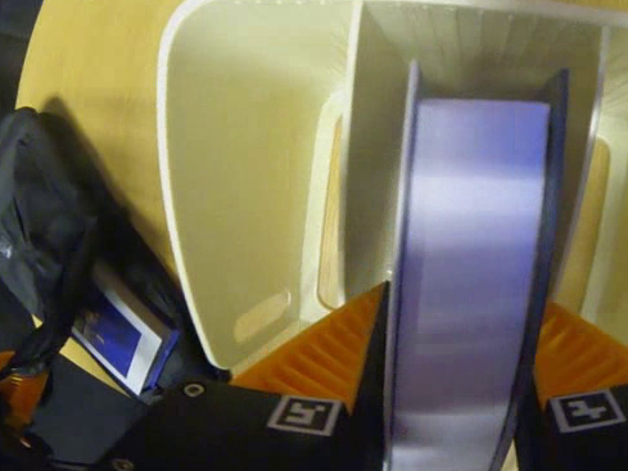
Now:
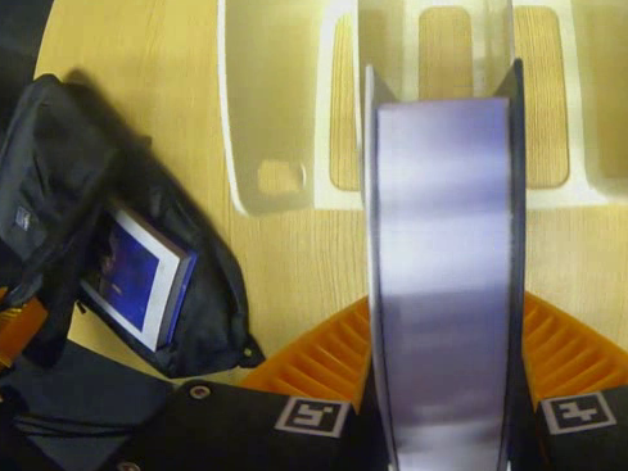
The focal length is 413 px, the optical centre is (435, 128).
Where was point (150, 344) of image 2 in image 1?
[135, 389]
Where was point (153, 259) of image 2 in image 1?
[136, 332]
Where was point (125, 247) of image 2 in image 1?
[108, 311]
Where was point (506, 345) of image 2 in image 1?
on the gripper
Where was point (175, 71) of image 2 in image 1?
[154, 131]
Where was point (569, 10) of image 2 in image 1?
[627, 142]
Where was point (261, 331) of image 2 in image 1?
hidden
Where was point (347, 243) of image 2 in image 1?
hidden
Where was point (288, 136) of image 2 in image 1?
[268, 269]
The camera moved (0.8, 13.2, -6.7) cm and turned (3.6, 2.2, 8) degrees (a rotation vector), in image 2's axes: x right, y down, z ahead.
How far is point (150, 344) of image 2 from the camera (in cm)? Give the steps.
In image 1: (135, 389)
Lens distortion: too large to triangulate
Depth ≈ 30.6 cm
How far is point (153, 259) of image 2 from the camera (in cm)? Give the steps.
In image 1: (136, 332)
Lens distortion: too large to triangulate
Depth ≈ 31.3 cm
